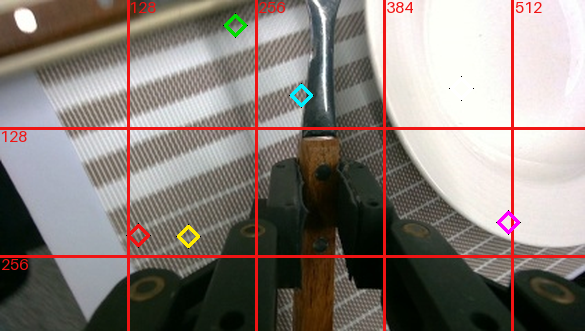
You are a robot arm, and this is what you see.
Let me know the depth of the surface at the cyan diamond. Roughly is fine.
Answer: Somewhere near 14 cm.
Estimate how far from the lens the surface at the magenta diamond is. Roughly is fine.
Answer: Close to 13 cm.
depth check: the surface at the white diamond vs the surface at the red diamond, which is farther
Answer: The surface at the white diamond is the more distant one.
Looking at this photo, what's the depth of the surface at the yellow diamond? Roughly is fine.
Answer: I'd estimate 13 cm.
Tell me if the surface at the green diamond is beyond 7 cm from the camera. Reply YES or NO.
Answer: YES
